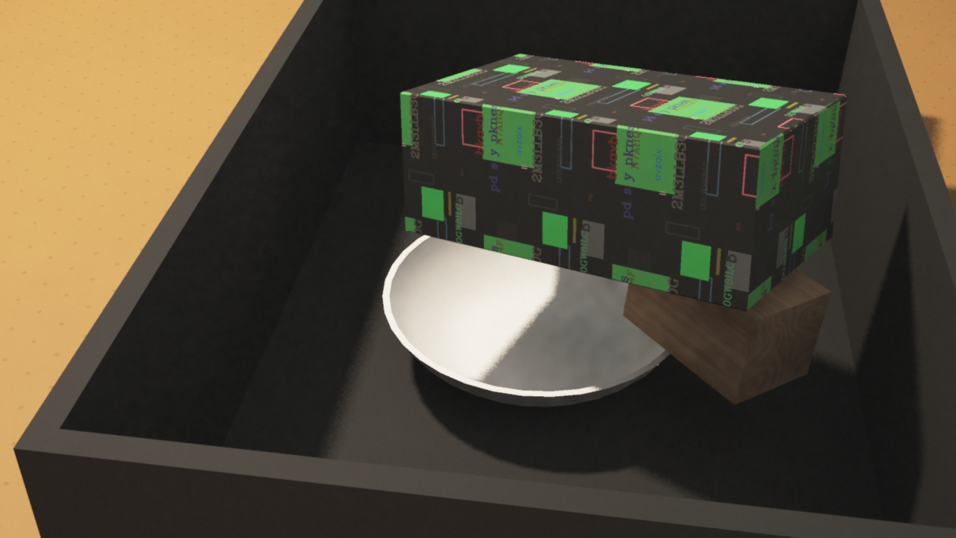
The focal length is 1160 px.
Give me the depth of the box at (626, 172). Give it in centimeters.
Answer: 43.6
Give me the depth of the bowl at (514, 325). Give it in centimeters.
Answer: 56.9
Give me the depth of the spot at pixel (550, 537). Give it in centimeters.
Answer: 33.0
Give me the depth of the spot at pixel (861, 101). Give it in centimeters.
Answer: 59.3
Give me the depth of the spot at pixel (786, 208). Give it in centimeters.
Answer: 43.9
Give me the depth of the spot at pixel (32, 360). Give it in centimeters.
Answer: 55.4
Tell me the distance from the camera to the spot at pixel (647, 6). Give it in centimeters.
Answer: 64.3
Checking: how far is the spot at pixel (848, 457) from my camera right now? Give it in centimeters.
Answer: 50.5
